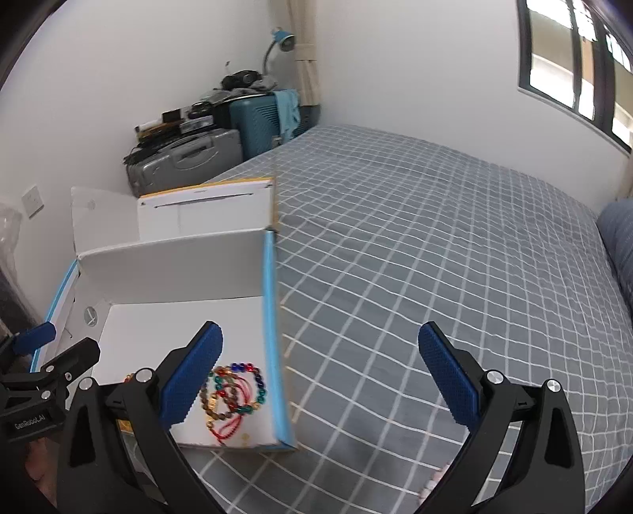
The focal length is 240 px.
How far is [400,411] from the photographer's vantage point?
0.745 feet

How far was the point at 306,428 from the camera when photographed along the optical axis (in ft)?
0.709

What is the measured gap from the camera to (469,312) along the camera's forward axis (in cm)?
33.6

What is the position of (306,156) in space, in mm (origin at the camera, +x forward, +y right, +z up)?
(900, -70, 399)

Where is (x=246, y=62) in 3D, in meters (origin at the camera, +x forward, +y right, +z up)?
(0.922, -0.404, 1.021)

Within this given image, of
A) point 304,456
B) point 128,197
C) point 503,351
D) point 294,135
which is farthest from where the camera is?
point 294,135

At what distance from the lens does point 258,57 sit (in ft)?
3.128

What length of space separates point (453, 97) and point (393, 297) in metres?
0.975

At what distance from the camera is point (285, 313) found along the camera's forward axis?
0.338 metres

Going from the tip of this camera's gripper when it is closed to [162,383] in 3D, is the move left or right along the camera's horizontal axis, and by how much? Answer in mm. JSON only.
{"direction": "left", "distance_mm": 54}

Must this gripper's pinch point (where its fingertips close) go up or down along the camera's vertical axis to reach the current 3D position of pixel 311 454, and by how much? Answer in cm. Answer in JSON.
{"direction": "down", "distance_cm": 16.9}

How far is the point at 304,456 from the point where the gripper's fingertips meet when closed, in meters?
0.183

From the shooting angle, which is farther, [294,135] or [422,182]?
[294,135]

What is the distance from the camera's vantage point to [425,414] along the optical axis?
220mm

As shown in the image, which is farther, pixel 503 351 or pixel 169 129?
pixel 169 129

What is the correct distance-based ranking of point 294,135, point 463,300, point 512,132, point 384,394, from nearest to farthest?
point 384,394 → point 463,300 → point 512,132 → point 294,135

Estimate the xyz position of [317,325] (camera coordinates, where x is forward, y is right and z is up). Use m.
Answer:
(0.322, -0.009, -0.092)

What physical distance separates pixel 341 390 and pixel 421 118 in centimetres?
111.6

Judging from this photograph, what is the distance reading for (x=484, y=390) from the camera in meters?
0.059

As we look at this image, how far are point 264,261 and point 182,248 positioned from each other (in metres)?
0.126

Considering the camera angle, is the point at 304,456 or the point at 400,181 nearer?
the point at 304,456

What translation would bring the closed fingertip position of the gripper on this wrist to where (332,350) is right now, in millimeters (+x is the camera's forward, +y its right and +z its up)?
(163, 9, -81)

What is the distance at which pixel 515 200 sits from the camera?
2.140 feet

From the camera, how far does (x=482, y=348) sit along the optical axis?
28.0 cm

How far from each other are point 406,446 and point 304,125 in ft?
4.318

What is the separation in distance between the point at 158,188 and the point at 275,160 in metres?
0.445

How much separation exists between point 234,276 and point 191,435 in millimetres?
222
